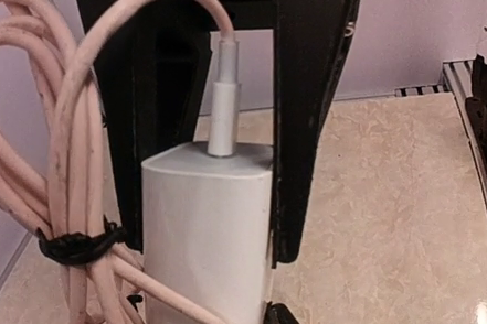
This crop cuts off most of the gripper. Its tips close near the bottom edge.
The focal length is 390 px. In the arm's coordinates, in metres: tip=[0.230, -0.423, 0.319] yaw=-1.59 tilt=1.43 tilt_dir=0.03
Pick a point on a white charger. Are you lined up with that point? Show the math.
White charger: pixel (207, 191)
Where the gripper would land, going straight down: (201, 320)
Error right in the image ≈ 0.017 m
Error up in the image ≈ 0.002 m
Image right, in the arm's axes = (cos(yaw), sin(yaw)) = (cos(-1.59), sin(-1.59)) = (-0.019, -1.000)
Image up, in the arm's axes = (-sin(yaw), cos(yaw)) = (1.000, -0.019)
Move = error right × image right + error up × image up = 0.017 × (-0.019, -1.000) + 0.002 × (1.000, -0.019) = (0.002, -0.017) m
Goal = tip + move = (0.230, -0.423) + (0.002, -0.017) = (0.232, -0.440) m
Distance to move = √(0.002² + (-0.017)²) = 0.017 m
Lined up (within 0.02 m)? 0.017 < 0.02, so yes
